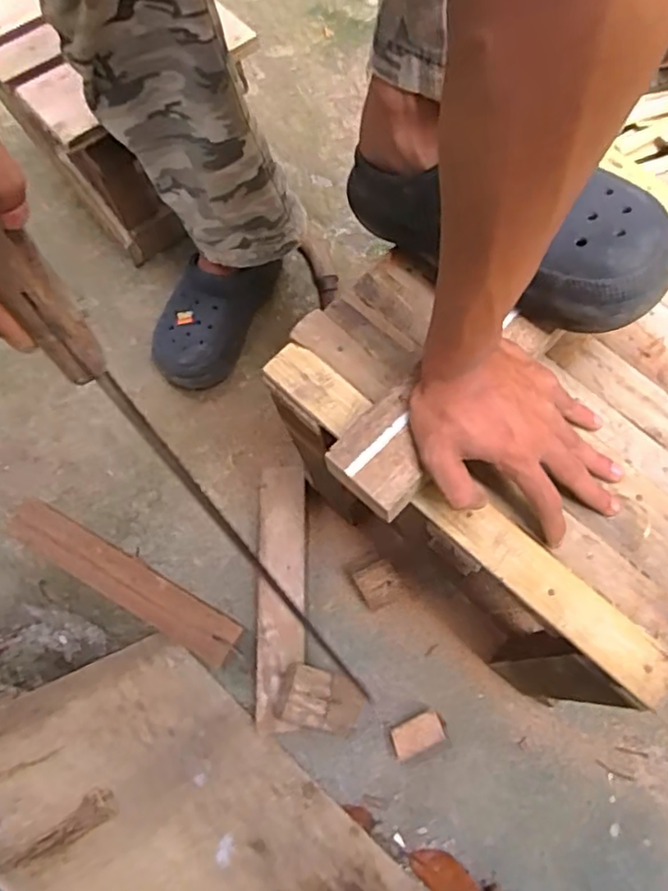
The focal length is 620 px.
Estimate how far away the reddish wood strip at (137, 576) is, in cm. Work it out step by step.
Edge pixels: (15, 506), (230, 650)
Physical span ≈ 31.7 cm
Apparent span = √((230 - 15)² + (650 - 506)²) = 259 px
Depth = focal length · physical span / apparent span = 620 · 31.7 / 259 = 75.9 cm
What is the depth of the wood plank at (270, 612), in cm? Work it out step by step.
Edge pixels: (283, 466), (278, 733)
Physical span ≈ 32.8 cm
Apparent span = √((283 - 278)² + (733 - 466)²) = 267 px
Depth = focal length · physical span / apparent span = 620 · 32.8 / 267 = 76.2 cm
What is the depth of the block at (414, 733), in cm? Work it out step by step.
Edge pixels: (392, 748), (443, 723)
Physical span ≈ 6.8 cm
Apparent span = √((443 - 392)² + (748 - 723)²) = 57 px
Depth = focal length · physical span / apparent span = 620 · 6.8 / 57 = 74.0 cm
